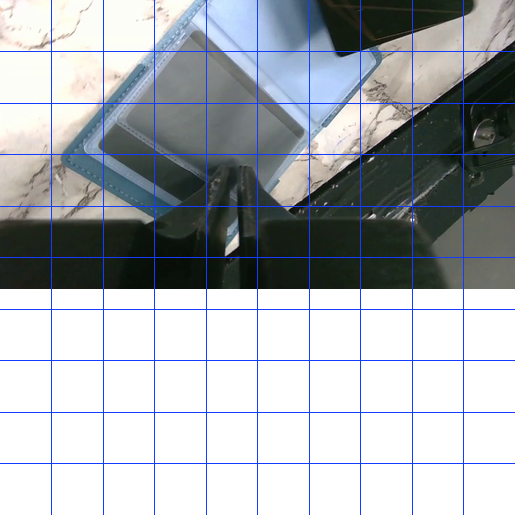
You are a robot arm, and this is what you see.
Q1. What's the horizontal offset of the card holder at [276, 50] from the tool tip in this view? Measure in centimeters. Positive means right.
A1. 2.3

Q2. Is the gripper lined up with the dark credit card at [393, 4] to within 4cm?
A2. no

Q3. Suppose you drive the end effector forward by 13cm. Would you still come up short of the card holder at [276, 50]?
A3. no

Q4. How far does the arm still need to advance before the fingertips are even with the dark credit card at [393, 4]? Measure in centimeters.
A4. 2.9

